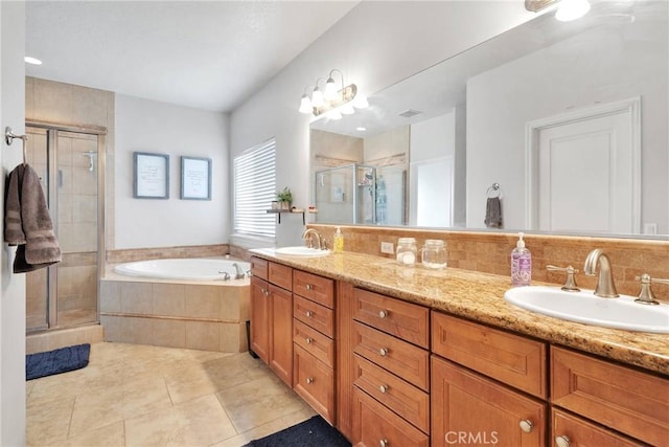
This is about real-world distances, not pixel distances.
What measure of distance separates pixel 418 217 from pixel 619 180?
2.99 ft

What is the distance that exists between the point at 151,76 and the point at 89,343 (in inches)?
103

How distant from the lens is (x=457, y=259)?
1595 mm

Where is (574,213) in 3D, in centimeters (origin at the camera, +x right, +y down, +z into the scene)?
(91, -4, 120)

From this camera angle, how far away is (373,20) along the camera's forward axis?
2086 millimetres

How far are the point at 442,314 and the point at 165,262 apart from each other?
142 inches

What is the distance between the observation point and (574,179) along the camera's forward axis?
46.8 inches

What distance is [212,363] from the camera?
2439mm

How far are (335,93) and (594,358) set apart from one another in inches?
86.5

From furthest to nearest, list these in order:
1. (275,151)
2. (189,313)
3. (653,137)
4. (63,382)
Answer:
1. (275,151)
2. (189,313)
3. (63,382)
4. (653,137)

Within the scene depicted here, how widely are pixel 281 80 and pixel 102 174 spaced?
1.92 m

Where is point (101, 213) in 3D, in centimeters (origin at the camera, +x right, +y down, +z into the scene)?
(-221, -10, 300)

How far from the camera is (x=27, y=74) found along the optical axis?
10.4ft

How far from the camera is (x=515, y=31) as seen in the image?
1352 millimetres

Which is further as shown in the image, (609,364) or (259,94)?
(259,94)

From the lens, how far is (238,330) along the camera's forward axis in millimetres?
2645

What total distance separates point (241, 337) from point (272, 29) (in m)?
2.48

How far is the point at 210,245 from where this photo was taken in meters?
4.29

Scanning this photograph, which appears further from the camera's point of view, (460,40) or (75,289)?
(75,289)

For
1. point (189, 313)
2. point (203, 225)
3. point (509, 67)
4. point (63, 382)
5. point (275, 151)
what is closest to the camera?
point (509, 67)

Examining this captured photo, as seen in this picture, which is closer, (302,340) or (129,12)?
(302,340)

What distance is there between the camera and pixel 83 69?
3.05 m

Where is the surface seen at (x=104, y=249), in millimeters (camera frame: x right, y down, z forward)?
(-2190, 248, 2992)
